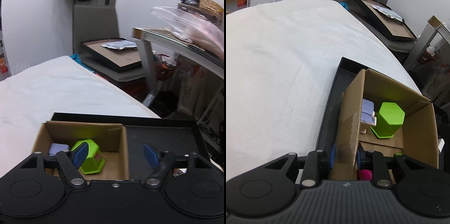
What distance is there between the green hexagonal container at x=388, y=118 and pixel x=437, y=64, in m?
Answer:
Approximately 0.650 meters.
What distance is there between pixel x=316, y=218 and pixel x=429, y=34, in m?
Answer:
Approximately 0.521 meters.
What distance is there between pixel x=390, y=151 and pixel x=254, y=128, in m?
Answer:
Approximately 0.244 meters.
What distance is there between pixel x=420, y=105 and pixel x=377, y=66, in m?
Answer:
Approximately 0.175 meters.
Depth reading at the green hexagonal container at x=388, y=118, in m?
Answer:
Approximately 0.192 meters.
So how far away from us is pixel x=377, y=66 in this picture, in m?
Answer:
Approximately 0.329 meters.
